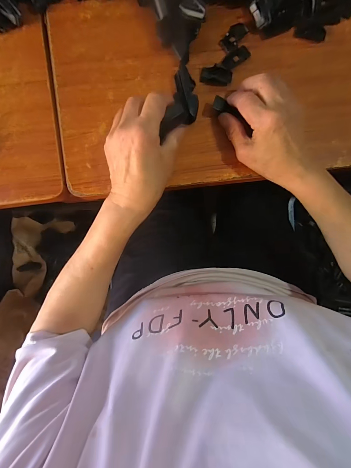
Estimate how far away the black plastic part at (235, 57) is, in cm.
32.4
